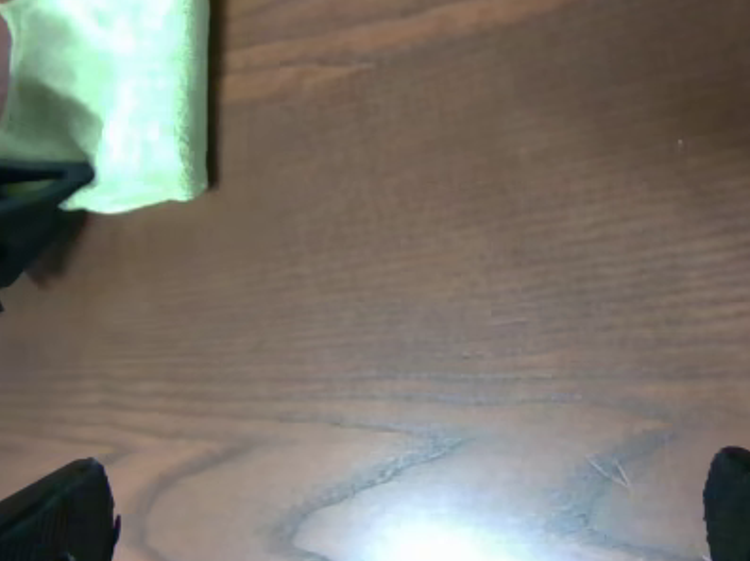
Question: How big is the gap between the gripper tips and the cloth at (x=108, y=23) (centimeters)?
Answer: Close to 34.9 cm.

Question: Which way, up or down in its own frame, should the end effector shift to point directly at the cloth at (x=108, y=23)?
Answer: Shift up.

